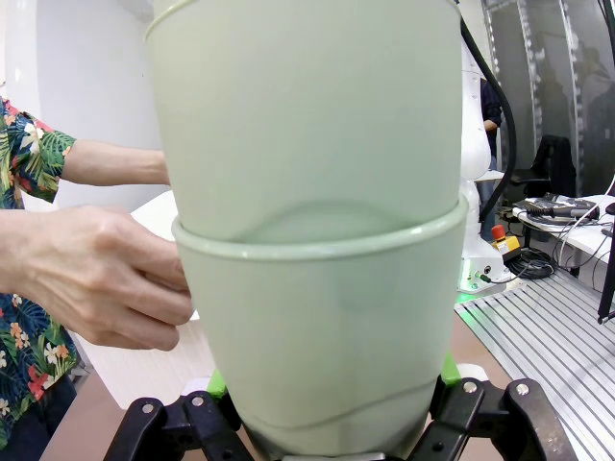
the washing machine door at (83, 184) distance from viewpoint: can't see any washing machine door
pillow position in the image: not in this picture
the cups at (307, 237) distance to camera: 6 cm
